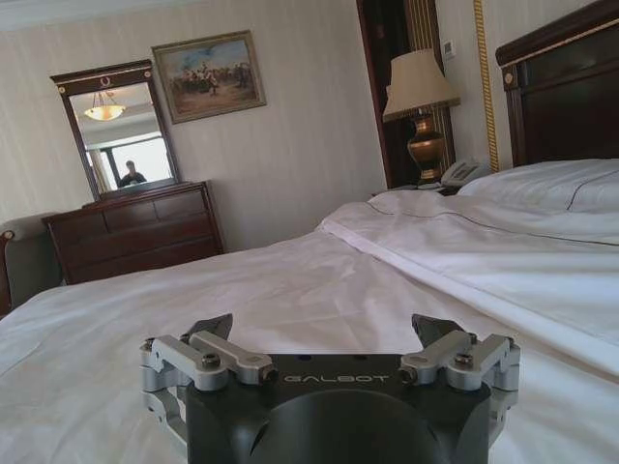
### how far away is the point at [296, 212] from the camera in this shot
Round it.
about 340 centimetres

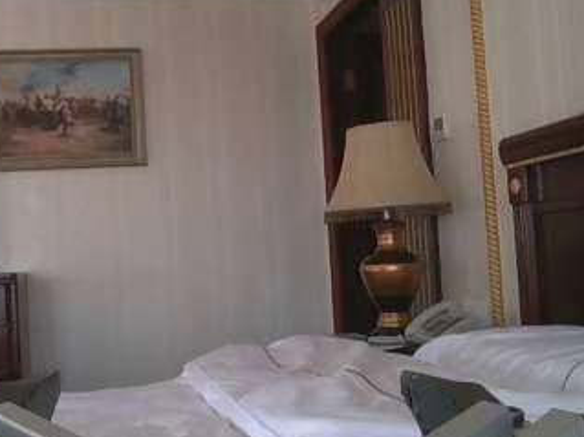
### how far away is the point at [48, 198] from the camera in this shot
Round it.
about 342 centimetres

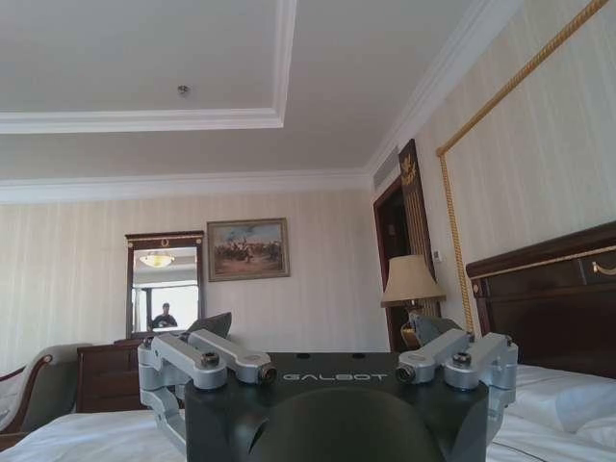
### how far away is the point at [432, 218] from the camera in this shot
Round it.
about 266 centimetres

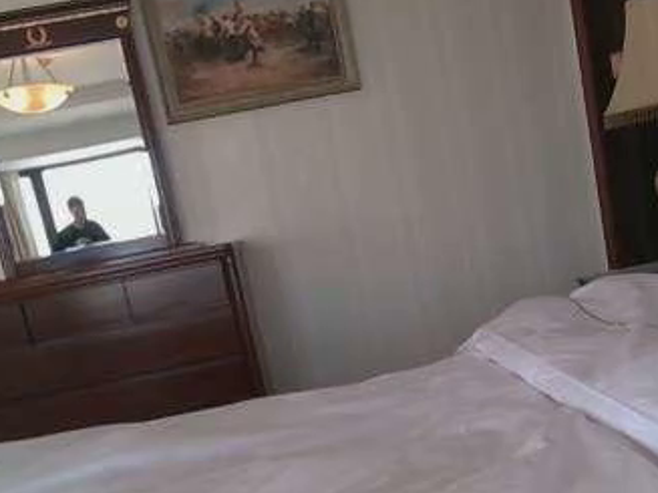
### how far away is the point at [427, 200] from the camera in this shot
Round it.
about 335 centimetres

